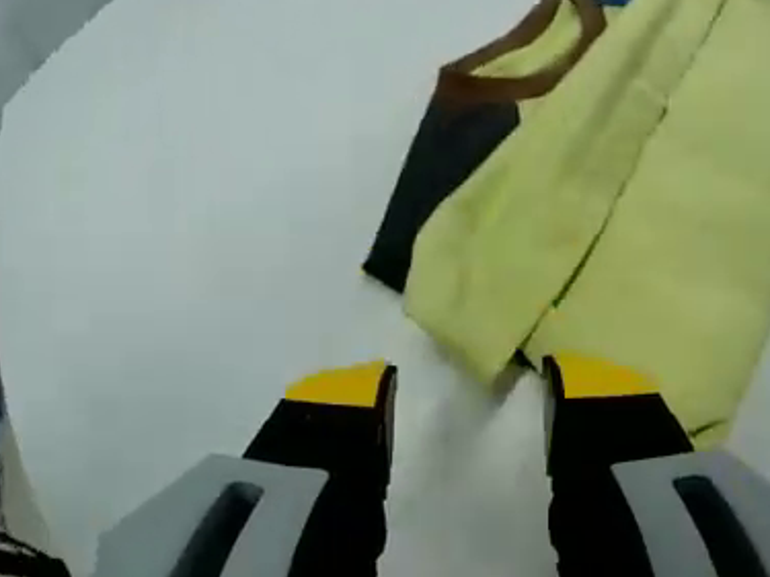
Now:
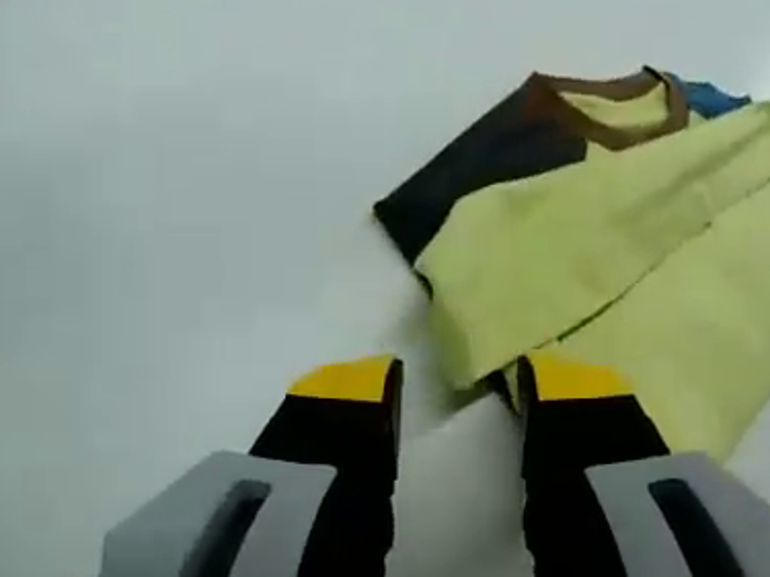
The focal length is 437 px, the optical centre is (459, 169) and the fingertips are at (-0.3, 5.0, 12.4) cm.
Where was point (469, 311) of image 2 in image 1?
[465, 324]
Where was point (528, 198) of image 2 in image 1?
[483, 189]
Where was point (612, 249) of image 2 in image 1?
[575, 193]
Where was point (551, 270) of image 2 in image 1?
[525, 245]
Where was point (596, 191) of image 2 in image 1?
[541, 146]
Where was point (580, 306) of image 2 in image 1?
[563, 267]
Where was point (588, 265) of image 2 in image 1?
[557, 225]
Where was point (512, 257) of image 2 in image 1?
[486, 254]
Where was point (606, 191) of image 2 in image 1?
[550, 141]
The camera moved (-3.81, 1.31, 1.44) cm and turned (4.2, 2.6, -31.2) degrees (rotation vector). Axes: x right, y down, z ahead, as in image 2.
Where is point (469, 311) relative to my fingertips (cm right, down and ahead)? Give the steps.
Same point in image 1: (465, 324)
Lens distortion: small
With the camera's turn undone = (465, 324) rotated by (-4.2, -2.6, 31.2) degrees = (353, 335)
Shift in x = 353 - 469 = -116 px
Pixels from centre = 353 - 459 = -106 px
Depth = (focal length * move right - pixels from centre * move ahead) / shift = (437 * (-3.81) - (-106) * 1.44) / (-116) = (-1664.97 - (-152.64)) / (-116) = -1512.33 / (-116) = 13.0 cm
Right of the camera ≈ 0.3 cm
Down from the camera ≈ 4.4 cm
Offset = (right, down, depth) - fingertips = (0.3, 4.4, 13.0) - (-0.3, 5.0, 12.4) = (0.6, -0.6, 0.6) cm
If I closed now, would that point be between the fingertips? maybe
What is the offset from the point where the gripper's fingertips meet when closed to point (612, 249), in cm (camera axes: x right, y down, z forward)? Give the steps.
Same point in image 1: (575, 193)
Lens distortion: too large to triangulate
Depth ≈ 17.5 cm
Right of the camera ≈ 6.5 cm
Down from the camera ≈ 3.4 cm
Offset = (right, down, depth) - fingertips = (6.5, 3.4, 17.5) - (-0.3, 5.0, 12.4) = (6.8, -1.6, 5.1) cm
If I closed now, would that point be between the fingertips? no
